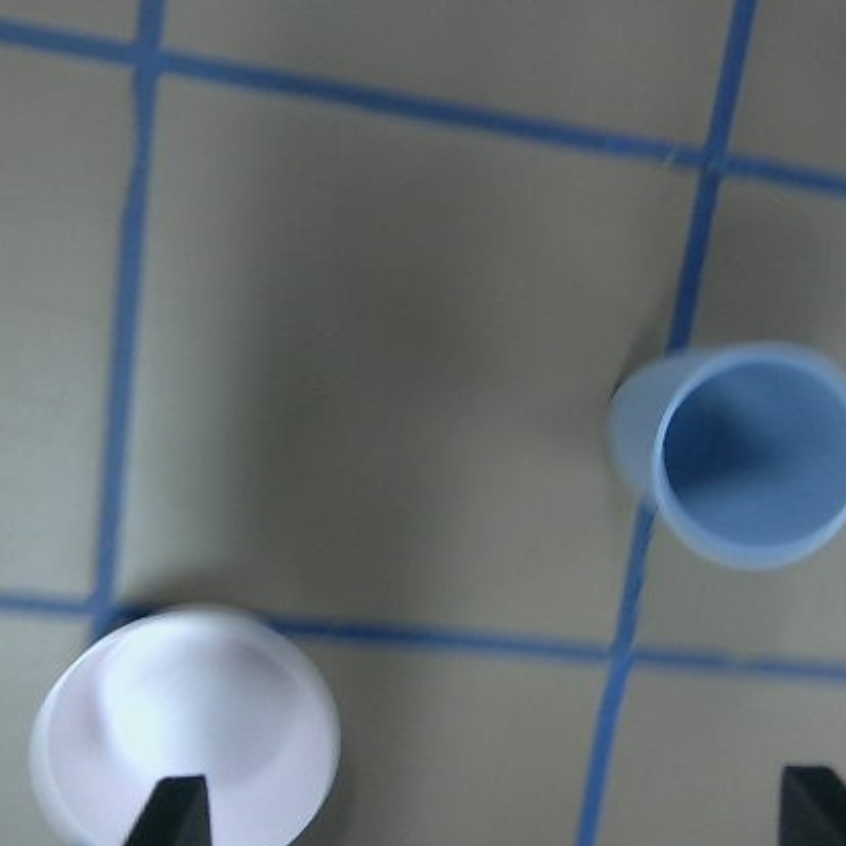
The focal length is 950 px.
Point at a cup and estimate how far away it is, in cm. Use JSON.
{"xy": [743, 441], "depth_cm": 41.7}
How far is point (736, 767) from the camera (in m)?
0.48
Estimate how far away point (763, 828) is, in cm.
48.9
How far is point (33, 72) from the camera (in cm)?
37.9
